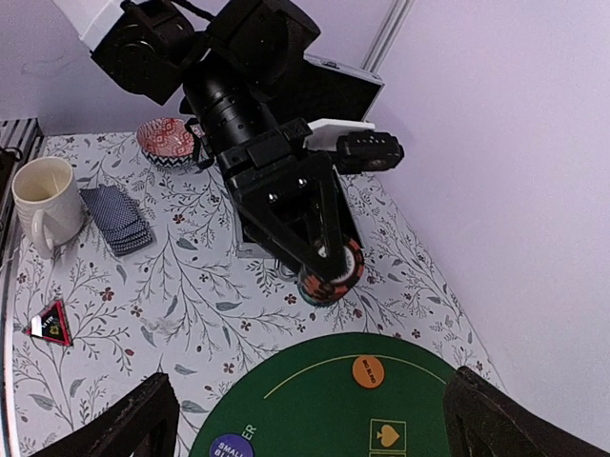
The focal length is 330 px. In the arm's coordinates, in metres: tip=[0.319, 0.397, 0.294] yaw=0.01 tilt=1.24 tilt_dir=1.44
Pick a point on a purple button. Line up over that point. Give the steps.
Purple button: at (232, 445)
Spot straight below the gripper: (217, 448)
Error right in the picture ≈ 0.015 m
Error up in the picture ≈ 0.006 m
Picture right, in the arm's axes = (cos(yaw), sin(yaw)) = (cos(0.01), sin(0.01)) = (1.000, 0.010)
Picture up, in the arm's axes = (-sin(yaw), cos(yaw)) = (-0.010, 1.000)
Move = error right * picture right + error up * picture up = 0.015 * (1.000, 0.010) + 0.006 * (-0.010, 1.000) = (0.015, 0.006) m
Target = tip + move = (0.319, 0.397) + (0.015, 0.006) = (0.334, 0.403) m
Distance to move = sqrt(0.015^2 + 0.006^2) = 0.016 m
Lined up before moving (within 0.02 m)? 0.016 < 0.02, so yes
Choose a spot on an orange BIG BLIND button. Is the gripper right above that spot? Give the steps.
Orange BIG BLIND button: at (367, 370)
Spot straight below the gripper: (217, 448)
Error right in the picture ≈ 0.189 m
Error up in the picture ≈ 0.113 m
Picture right, in the arm's axes = (cos(yaw), sin(yaw)) = (cos(0.01), sin(0.01)) = (1.000, 0.010)
Picture up, in the arm's axes = (-sin(yaw), cos(yaw)) = (-0.010, 1.000)
Move = error right * picture right + error up * picture up = 0.189 * (1.000, 0.010) + 0.113 * (-0.010, 1.000) = (0.188, 0.115) m
Target = tip + move = (0.319, 0.397) + (0.188, 0.115) = (0.507, 0.512) m
Distance to move = sqrt(0.188^2 + 0.115^2) = 0.220 m
Lined up (within 0.02 m)? 0.220 >= 0.02, so no
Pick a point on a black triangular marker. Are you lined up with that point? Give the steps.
Black triangular marker: at (48, 326)
Spot straight below the gripper: (217, 448)
Error right in the picture ≈ -0.222 m
Error up in the picture ≈ 0.092 m
Picture right, in the arm's axes = (cos(yaw), sin(yaw)) = (cos(0.01), sin(0.01)) = (1.000, 0.010)
Picture up, in the arm's axes = (-sin(yaw), cos(yaw)) = (-0.010, 1.000)
Move = error right * picture right + error up * picture up = -0.222 * (1.000, 0.010) + 0.092 * (-0.010, 1.000) = (-0.223, 0.090) m
Target = tip + move = (0.319, 0.397) + (-0.223, 0.090) = (0.096, 0.487) m
Distance to move = sqrt((-0.223)^2 + 0.090^2) = 0.240 m
Lined up (within 0.02 m)? 0.240 >= 0.02, so no
